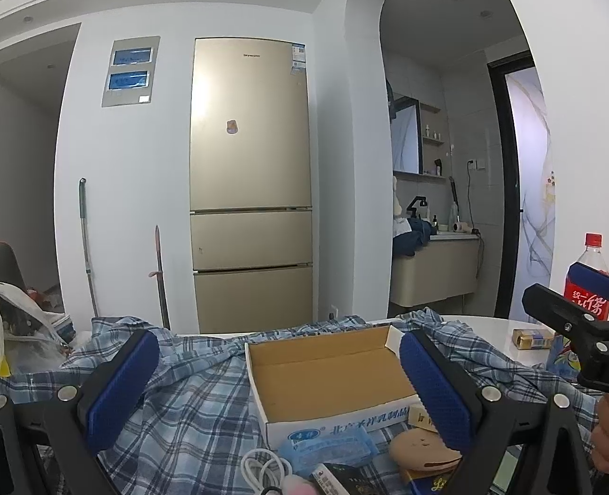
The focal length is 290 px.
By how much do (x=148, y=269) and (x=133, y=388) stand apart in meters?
1.666

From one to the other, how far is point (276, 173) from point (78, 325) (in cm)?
154.0

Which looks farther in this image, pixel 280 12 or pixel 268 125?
pixel 280 12

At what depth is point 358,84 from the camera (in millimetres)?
1357

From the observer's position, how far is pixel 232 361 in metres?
0.413

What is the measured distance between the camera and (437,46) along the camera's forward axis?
1.734 m

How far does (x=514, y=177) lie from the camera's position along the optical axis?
5.321 ft

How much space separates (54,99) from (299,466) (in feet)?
12.601

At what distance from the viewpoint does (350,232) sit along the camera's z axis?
1.493 meters

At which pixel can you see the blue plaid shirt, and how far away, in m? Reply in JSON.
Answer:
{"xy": [186, 424], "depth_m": 0.252}

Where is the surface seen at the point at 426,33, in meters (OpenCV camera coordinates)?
(0.954, -1.582, 1.581)

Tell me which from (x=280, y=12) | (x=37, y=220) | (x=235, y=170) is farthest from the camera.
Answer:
(x=37, y=220)

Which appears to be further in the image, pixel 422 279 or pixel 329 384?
pixel 422 279

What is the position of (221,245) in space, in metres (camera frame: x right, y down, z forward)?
(-0.341, -0.009, 1.159)

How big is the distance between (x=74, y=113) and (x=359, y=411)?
2008 mm

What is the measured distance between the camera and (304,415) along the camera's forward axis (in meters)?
0.292

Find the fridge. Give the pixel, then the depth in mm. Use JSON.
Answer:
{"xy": [251, 184], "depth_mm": 1168}

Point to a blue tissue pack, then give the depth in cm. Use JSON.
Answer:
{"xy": [328, 448], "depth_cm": 21.0}

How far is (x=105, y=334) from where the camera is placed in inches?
14.15

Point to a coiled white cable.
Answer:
(267, 476)

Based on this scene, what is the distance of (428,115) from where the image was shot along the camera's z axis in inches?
79.69
